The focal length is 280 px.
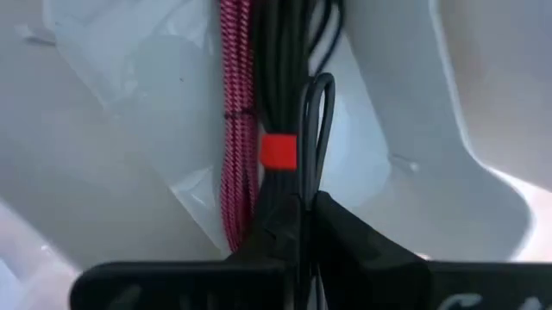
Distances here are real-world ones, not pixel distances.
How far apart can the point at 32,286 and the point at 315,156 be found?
0.497ft

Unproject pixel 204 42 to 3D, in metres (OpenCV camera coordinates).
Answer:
(-0.034, -0.053, 0.132)

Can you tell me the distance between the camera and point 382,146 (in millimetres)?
178

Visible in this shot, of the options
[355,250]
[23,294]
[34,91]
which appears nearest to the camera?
[355,250]

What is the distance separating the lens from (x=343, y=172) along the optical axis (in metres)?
0.177

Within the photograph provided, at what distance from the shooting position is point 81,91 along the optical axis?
0.123 metres

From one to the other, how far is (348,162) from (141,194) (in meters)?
0.119

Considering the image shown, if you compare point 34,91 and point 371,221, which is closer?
point 34,91

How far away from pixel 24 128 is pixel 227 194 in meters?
0.084

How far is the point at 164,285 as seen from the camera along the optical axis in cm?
3.6

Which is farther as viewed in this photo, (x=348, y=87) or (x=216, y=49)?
(x=348, y=87)

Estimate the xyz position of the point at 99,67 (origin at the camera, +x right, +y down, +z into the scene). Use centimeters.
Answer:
(-7.8, -3.9, 12.2)

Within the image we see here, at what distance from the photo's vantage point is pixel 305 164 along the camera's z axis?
0.360 feet

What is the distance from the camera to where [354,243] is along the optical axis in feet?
0.215

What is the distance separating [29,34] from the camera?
0.365ft

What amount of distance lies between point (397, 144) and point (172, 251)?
14.5 cm

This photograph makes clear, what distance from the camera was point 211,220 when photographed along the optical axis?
0.517 ft
